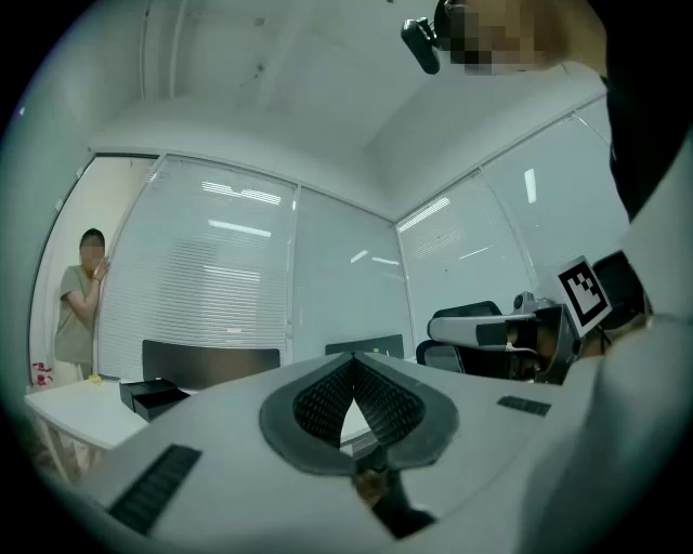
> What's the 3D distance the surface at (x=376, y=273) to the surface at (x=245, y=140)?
185.3 cm.
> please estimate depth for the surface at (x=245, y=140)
115.5 cm.
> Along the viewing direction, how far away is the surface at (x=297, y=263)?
115.3 cm.
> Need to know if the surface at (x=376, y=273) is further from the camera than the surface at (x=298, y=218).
Yes.
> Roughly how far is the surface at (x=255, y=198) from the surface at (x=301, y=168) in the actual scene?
62.2 cm.
